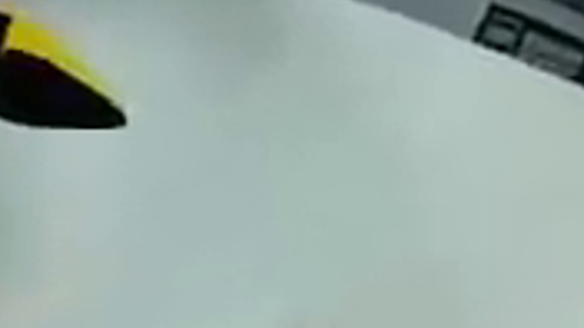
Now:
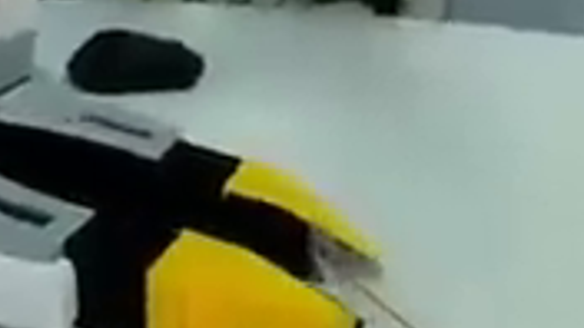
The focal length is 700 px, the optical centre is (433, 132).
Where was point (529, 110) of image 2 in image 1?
[384, 96]
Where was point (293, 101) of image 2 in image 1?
[141, 26]
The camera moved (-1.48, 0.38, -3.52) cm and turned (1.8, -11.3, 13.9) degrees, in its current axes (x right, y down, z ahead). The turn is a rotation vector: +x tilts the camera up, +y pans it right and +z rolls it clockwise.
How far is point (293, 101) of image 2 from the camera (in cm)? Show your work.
Same point in image 1: (141, 26)
Lens distortion: too large to triangulate
Depth ≈ 51.4 cm
